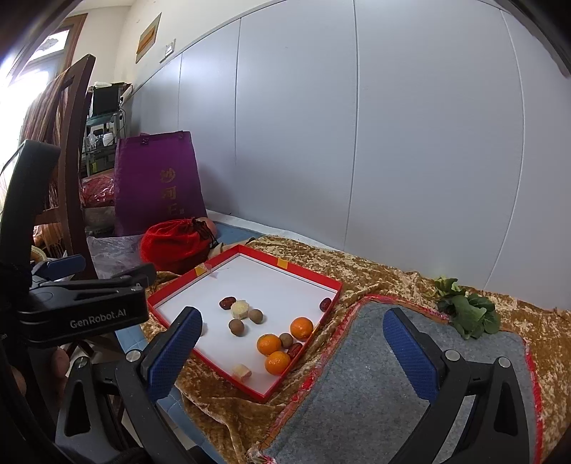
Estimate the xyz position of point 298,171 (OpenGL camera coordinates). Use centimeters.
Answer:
(1.8, 19.0, -54.9)

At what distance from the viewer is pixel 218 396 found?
0.698 feet

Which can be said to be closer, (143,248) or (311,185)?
(143,248)

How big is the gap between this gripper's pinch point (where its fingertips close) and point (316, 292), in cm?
29.4

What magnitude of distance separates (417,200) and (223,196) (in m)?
0.621

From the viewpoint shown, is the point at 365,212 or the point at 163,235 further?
the point at 365,212

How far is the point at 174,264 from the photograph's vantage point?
410 millimetres

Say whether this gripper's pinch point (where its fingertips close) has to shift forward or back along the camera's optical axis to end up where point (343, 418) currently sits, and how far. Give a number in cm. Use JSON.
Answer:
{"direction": "forward", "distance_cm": 6.7}

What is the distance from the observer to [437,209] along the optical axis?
391mm

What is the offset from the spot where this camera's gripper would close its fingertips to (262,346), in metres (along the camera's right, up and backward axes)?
(-0.042, -0.103, -0.149)

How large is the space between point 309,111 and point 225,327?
1.649 ft

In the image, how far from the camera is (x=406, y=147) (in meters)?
0.381

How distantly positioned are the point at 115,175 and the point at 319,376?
0.628 metres

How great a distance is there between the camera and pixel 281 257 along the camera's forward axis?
0.519 metres

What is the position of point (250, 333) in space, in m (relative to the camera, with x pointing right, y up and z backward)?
(-0.064, -0.137, -0.317)

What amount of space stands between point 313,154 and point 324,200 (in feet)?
0.386

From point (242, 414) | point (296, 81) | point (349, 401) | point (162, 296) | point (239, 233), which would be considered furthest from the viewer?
point (239, 233)

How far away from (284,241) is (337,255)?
13.9 cm

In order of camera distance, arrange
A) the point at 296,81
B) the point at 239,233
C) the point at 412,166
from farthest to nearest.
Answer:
the point at 239,233 > the point at 296,81 > the point at 412,166

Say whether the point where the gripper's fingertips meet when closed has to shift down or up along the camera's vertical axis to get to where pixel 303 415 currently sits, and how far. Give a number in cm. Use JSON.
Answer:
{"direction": "down", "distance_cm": 15.8}

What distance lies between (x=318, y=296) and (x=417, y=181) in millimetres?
315

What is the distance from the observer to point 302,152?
0.523 m

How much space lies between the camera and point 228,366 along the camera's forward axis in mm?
261

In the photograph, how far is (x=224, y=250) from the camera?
0.511 m

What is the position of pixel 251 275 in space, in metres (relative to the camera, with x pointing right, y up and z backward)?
(-0.084, -0.064, -0.450)

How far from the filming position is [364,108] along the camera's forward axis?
0.395 meters

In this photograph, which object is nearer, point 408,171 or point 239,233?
point 408,171
